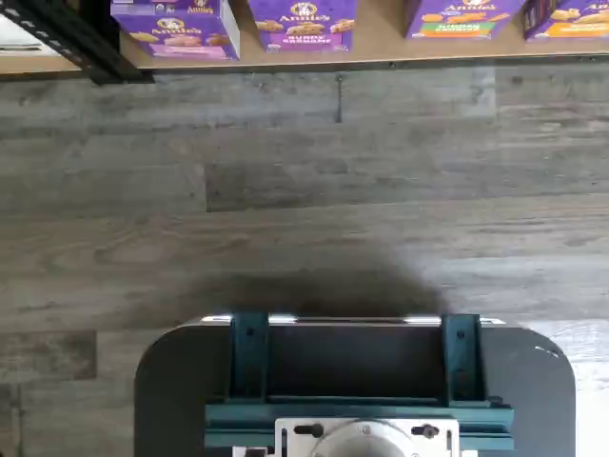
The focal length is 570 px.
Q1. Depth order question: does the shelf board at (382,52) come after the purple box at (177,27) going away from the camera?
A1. yes

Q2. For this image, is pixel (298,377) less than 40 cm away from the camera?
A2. no

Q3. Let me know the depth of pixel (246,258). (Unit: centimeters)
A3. Estimated at 98.8 cm.

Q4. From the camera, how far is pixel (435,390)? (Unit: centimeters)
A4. Close to 64.6 cm.

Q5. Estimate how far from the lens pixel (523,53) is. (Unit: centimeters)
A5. That's 91.8 cm.

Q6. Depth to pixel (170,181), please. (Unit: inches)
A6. 39.1 in from the camera.

